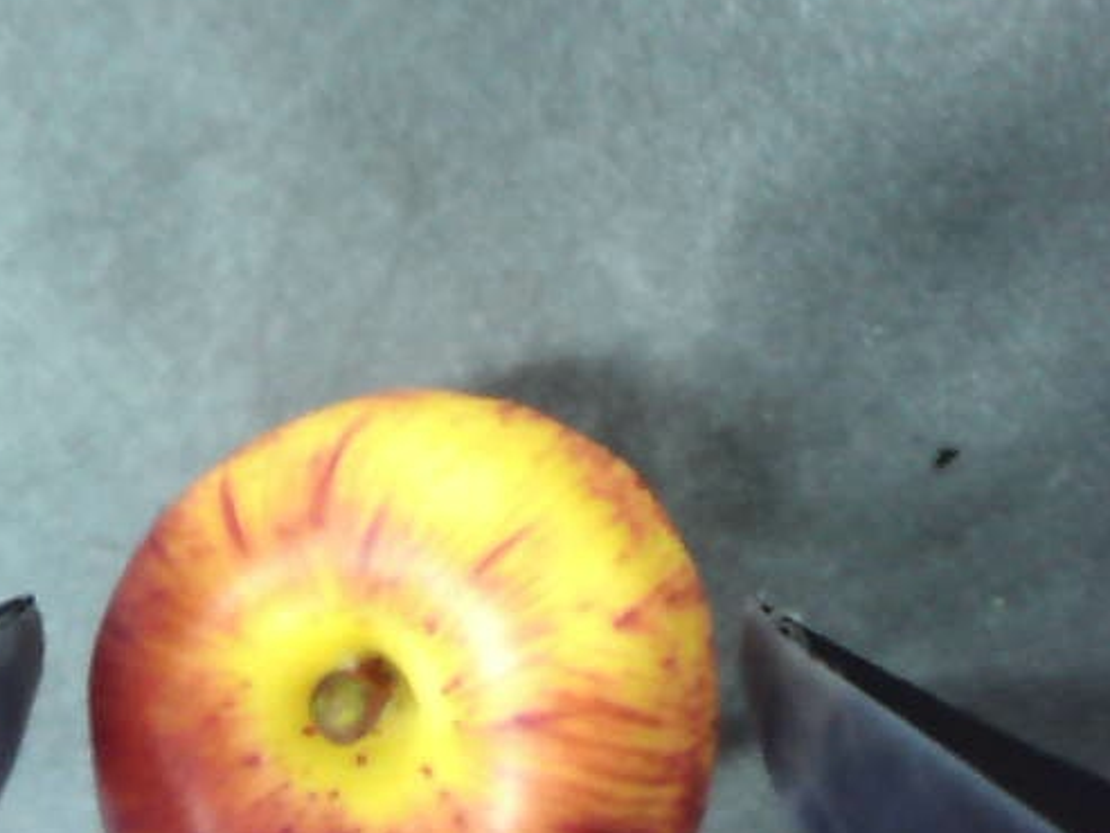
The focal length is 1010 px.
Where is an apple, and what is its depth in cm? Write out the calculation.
Position in the image: (410, 678)
Endpoints: (91, 682), (717, 682)
Size in pixels = 717 - 91 = 626 px
True size ≈ 6.6 cm
Depth = focal length * true size / size in pixels = 1010 * 6.6 / 626 = 10.6 cm
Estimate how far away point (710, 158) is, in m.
0.15
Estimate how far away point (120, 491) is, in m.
0.17
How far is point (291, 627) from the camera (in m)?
0.10
